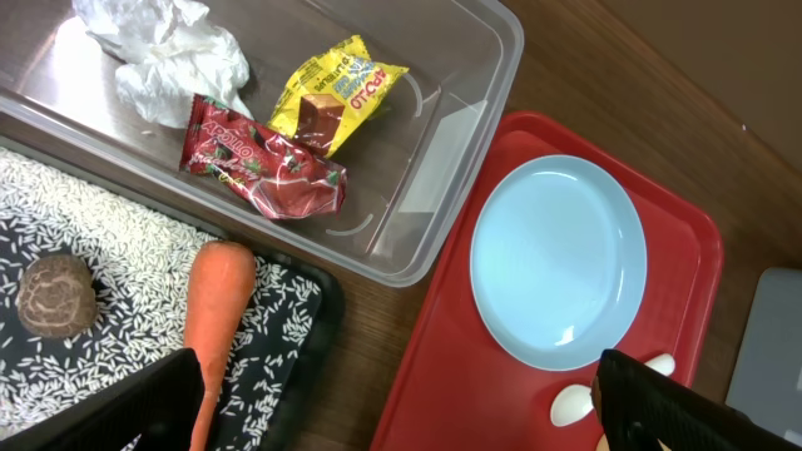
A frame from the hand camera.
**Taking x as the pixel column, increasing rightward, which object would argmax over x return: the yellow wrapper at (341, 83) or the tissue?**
the yellow wrapper

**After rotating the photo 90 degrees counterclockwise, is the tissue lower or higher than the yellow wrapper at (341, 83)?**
lower

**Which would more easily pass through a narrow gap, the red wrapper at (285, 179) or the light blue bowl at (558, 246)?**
the red wrapper

